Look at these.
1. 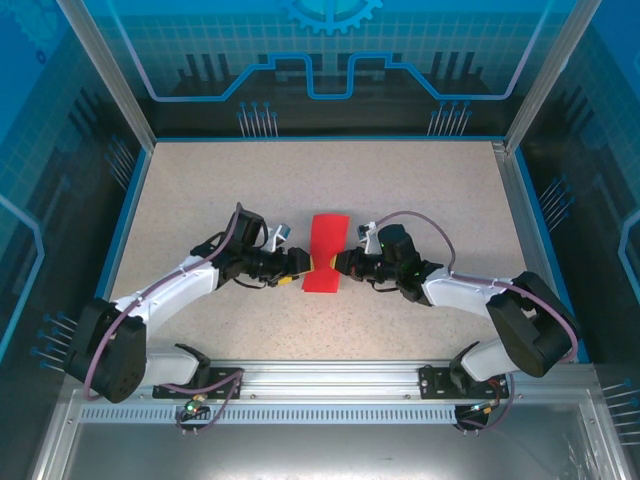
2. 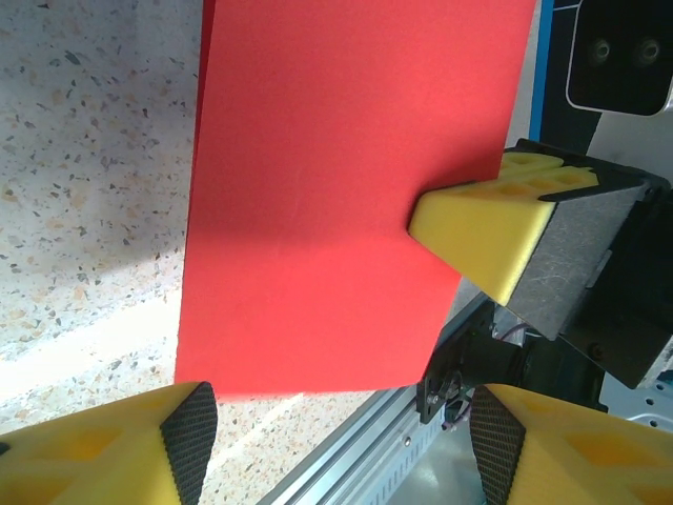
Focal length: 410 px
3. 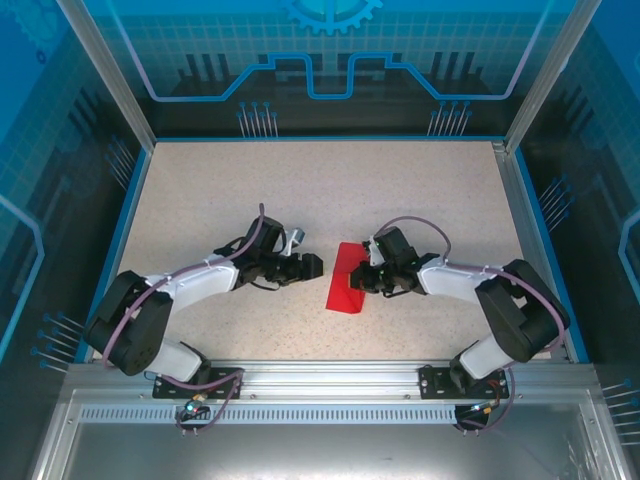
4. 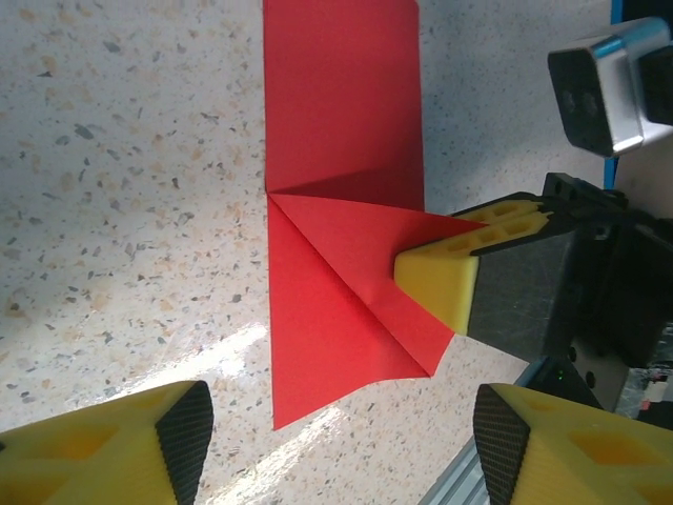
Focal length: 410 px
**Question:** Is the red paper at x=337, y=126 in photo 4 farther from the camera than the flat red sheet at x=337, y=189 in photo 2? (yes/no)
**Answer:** yes

